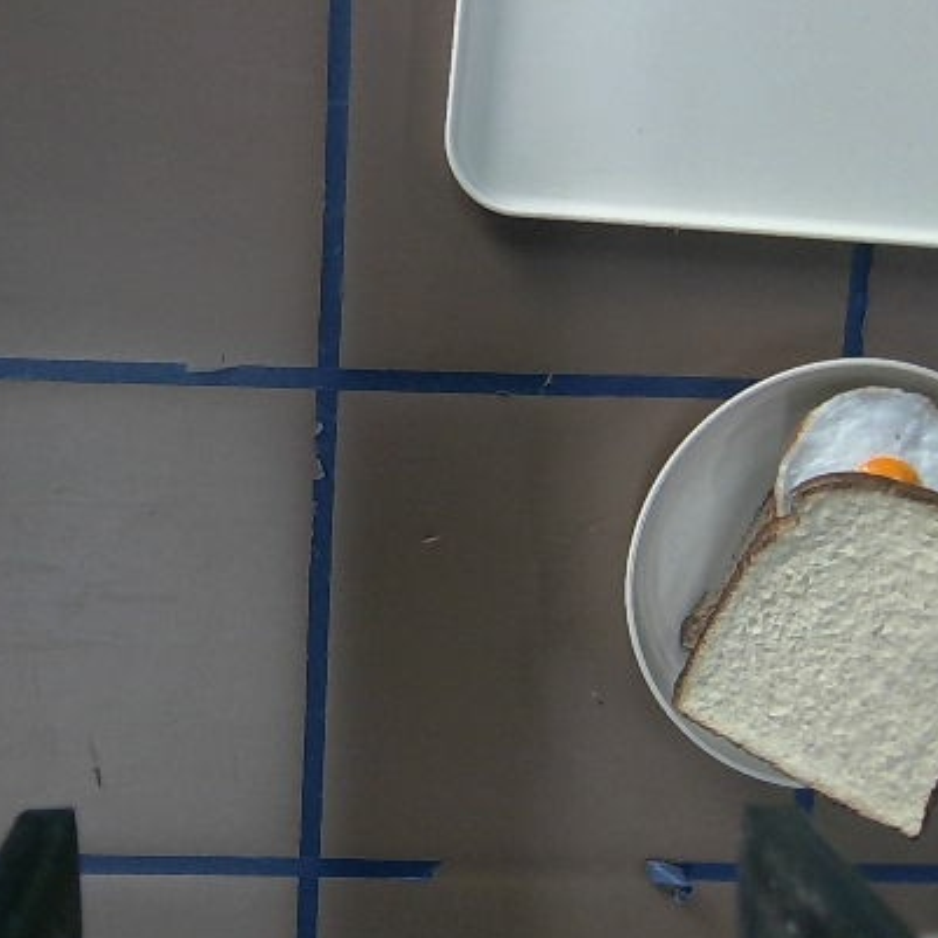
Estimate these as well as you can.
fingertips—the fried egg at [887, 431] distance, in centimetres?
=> 40.3
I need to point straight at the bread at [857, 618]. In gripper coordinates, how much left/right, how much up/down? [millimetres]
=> right 221 / down 53
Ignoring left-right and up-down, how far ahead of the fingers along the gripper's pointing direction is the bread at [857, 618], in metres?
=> 0.309
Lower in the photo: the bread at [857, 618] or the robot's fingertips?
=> the robot's fingertips
